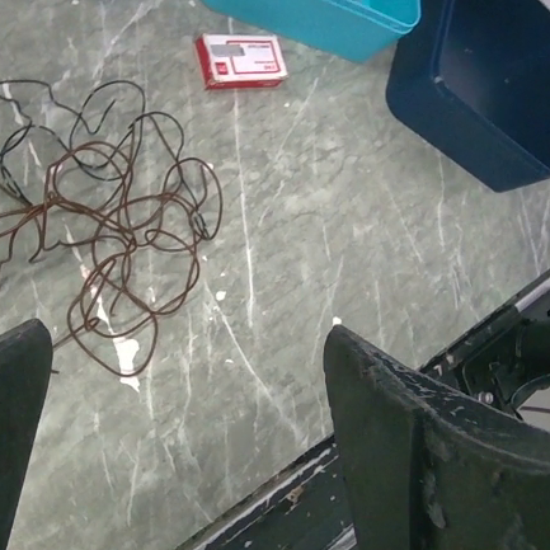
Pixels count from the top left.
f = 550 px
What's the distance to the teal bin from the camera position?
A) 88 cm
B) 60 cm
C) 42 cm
C
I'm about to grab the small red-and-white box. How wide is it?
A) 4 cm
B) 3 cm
A
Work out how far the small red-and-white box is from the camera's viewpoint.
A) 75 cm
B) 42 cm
B
